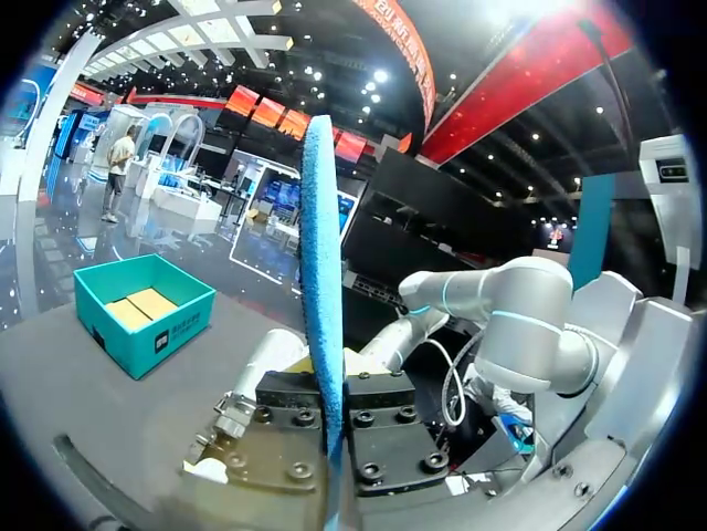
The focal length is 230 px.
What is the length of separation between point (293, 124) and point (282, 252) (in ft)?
12.31

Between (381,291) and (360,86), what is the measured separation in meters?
5.03

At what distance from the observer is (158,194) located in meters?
3.64

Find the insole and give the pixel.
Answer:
(323, 277)

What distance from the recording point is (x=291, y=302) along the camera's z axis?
341.1 cm

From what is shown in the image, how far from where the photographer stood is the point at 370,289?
2.36 m

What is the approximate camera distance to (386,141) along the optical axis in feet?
19.42

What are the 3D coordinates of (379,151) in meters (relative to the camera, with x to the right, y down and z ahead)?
(0.974, -3.273, 6.139)

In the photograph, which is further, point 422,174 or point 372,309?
point 372,309

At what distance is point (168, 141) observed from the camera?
11.489 feet

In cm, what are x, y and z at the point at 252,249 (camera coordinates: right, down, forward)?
(-187.9, -30.8, 445.6)

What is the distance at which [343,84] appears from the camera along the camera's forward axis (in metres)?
4.58

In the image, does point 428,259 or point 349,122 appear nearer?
point 428,259

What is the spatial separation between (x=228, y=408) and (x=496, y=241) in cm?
304.6

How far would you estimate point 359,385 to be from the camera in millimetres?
81

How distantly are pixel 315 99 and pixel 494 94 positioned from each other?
480.6cm

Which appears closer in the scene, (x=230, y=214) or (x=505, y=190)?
(x=230, y=214)

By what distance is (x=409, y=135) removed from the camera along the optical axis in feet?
17.65
